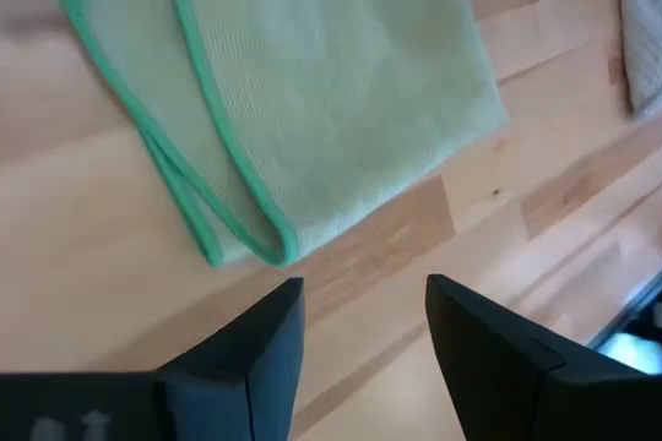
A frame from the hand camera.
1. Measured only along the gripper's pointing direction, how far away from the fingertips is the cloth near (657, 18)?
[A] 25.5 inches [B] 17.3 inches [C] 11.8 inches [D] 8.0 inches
C
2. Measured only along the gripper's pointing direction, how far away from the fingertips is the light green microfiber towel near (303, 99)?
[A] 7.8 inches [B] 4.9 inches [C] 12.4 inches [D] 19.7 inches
B
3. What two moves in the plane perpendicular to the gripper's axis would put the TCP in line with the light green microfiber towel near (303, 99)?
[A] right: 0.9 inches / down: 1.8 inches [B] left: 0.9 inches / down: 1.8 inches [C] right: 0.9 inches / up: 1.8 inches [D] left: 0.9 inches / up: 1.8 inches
D
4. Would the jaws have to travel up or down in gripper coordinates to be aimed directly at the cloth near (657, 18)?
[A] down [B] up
B
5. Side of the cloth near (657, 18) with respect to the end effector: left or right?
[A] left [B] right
B
